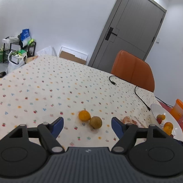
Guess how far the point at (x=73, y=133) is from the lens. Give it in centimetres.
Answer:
19.0
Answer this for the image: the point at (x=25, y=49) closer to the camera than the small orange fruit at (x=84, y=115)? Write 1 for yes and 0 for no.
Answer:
0
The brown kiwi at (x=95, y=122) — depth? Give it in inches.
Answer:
8.4
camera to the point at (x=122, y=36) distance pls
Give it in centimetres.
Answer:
150.5
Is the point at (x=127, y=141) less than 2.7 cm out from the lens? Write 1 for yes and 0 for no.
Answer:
0
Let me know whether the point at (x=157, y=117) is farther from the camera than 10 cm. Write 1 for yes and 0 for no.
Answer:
1
